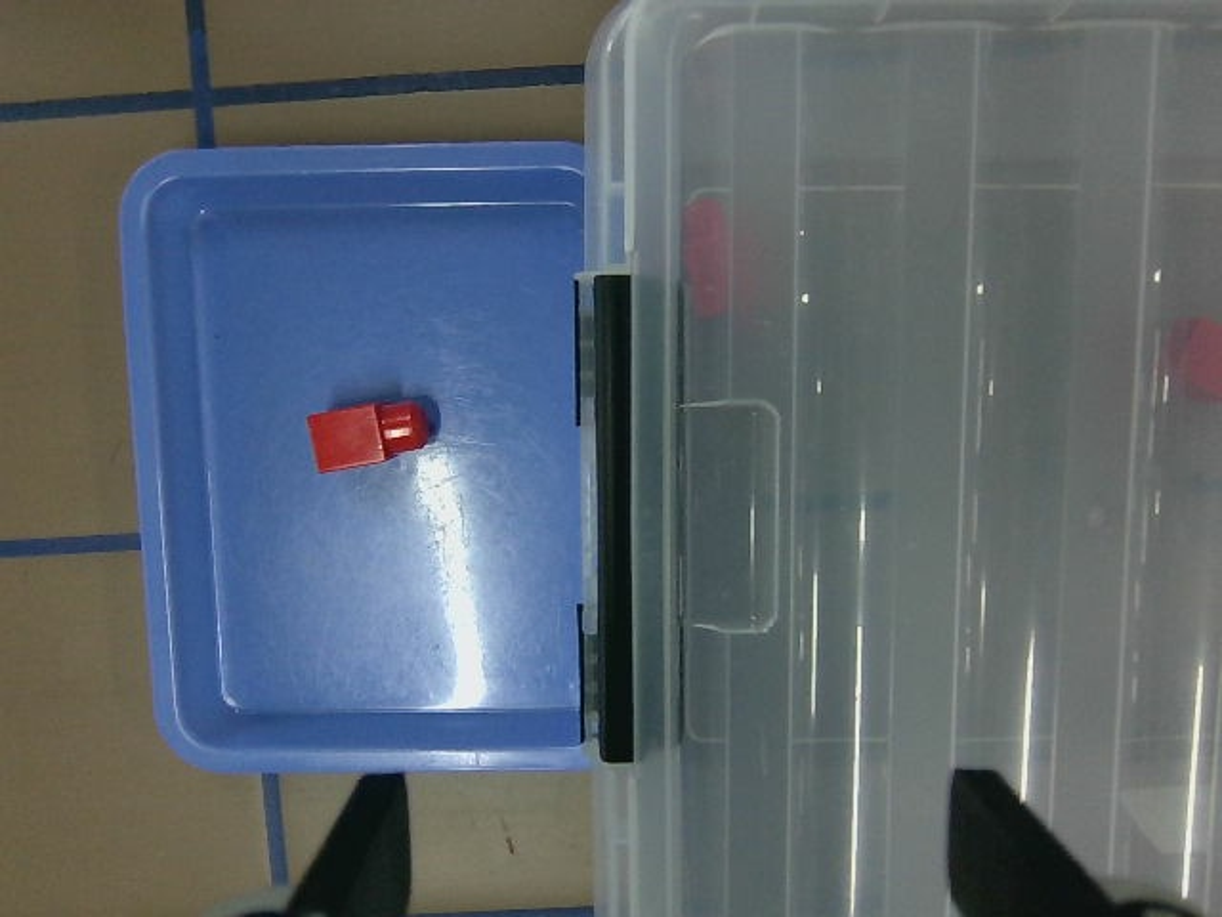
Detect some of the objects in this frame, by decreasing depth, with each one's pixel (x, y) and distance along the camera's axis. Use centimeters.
blue tray: [417, 612]; 50.2 cm
red plastic block: [365, 434]; 46.4 cm

